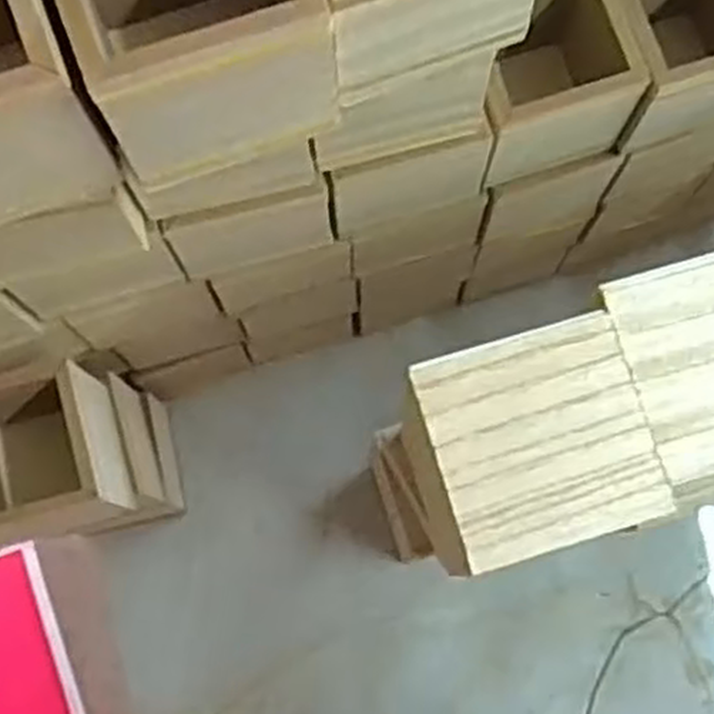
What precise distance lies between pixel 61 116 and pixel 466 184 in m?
0.290

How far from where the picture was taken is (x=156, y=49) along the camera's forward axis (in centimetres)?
34.7

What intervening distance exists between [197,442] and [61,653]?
25.72 inches

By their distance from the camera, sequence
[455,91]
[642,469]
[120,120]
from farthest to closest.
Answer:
[455,91], [642,469], [120,120]

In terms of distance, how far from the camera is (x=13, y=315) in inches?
22.38

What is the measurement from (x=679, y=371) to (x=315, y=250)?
274mm

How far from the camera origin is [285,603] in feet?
2.855

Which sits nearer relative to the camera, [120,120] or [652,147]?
[120,120]

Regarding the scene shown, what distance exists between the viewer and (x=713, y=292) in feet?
1.374

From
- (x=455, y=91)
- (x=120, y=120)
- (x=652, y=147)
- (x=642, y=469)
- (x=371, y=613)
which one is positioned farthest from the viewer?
(x=371, y=613)

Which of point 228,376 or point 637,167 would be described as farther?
point 228,376

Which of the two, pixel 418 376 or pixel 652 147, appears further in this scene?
pixel 652 147

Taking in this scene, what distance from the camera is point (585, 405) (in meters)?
0.410

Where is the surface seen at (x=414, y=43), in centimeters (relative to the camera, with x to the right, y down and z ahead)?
(2.4, -13.1, 41.0)

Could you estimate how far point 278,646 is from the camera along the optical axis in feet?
2.834

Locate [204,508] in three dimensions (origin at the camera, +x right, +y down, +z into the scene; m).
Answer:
(-0.137, 0.136, 0.890)

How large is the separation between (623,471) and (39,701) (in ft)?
3.920

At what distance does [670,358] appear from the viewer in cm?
41.3

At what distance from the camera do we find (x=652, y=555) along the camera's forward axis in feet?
2.864

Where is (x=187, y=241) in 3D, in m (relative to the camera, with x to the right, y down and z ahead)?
(-0.094, -0.064, 0.552)

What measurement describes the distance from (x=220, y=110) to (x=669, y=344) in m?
0.209

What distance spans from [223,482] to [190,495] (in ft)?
0.105

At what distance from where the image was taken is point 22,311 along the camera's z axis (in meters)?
0.568
